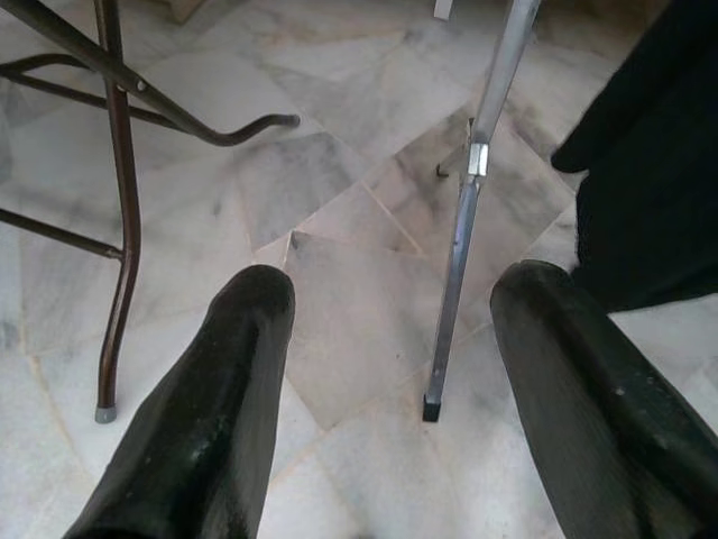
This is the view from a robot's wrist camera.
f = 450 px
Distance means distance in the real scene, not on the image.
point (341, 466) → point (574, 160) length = 50 centimeters.
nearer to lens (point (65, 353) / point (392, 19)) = Point (65, 353).
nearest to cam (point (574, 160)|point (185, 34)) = Point (574, 160).
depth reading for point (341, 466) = 63 centimeters.
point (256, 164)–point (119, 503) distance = 84 centimeters.
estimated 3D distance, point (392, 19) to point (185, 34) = 49 centimeters.
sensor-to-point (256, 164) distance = 86 centimeters.
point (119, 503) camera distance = 7 centimeters.
